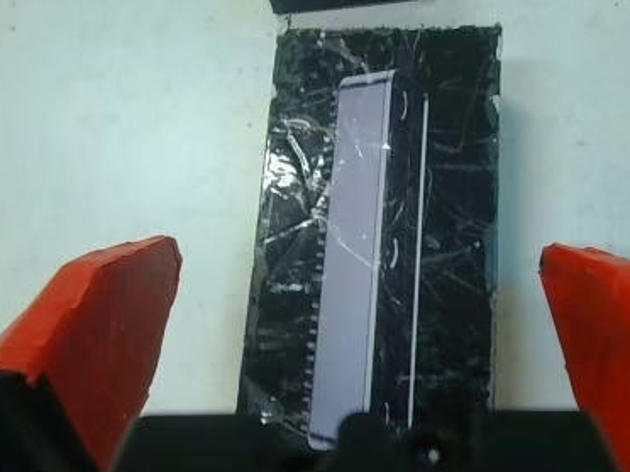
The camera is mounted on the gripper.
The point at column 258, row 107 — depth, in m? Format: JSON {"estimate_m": 0.15}
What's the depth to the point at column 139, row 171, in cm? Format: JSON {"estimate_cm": 15}
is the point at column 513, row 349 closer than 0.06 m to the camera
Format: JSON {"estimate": false}
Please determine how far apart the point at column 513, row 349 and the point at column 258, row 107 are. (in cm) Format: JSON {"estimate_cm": 10}
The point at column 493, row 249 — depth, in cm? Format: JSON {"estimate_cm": 10}
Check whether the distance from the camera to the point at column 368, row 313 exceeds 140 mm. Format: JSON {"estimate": false}
